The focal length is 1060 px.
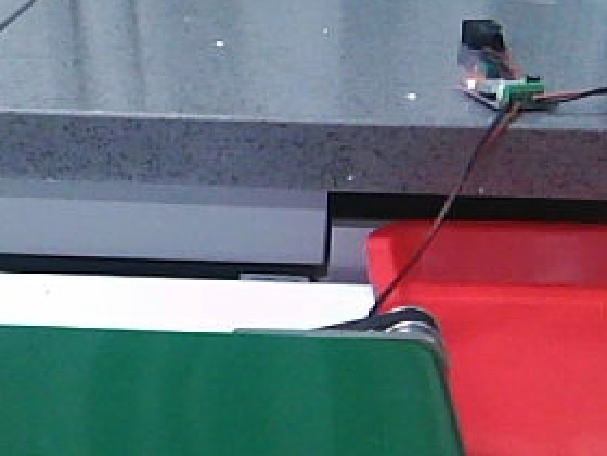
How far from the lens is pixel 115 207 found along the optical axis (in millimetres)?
587

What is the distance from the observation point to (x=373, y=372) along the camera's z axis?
0.37m

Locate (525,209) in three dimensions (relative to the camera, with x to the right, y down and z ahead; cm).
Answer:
(12.0, -0.9, 59.4)

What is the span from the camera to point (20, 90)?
592 millimetres

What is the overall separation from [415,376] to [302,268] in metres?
0.25

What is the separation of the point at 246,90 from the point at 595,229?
206 millimetres

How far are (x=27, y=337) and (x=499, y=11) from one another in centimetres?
56.1

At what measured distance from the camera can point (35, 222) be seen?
23.29 inches

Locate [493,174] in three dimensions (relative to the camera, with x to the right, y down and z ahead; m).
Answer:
(0.098, -0.027, 0.569)

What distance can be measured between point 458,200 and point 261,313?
122 mm

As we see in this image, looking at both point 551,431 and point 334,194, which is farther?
point 334,194

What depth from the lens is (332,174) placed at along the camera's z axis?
569 mm

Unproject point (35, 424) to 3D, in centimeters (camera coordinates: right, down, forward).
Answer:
(-8.5, 6.2, 33.1)

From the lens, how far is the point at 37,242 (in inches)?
23.58

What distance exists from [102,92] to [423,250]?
19.7 cm

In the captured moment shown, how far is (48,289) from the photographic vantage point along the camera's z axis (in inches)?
22.95

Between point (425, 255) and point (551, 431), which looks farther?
point (425, 255)

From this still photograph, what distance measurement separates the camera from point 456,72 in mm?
663

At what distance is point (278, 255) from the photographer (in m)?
0.61

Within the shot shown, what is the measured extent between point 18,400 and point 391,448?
0.12m
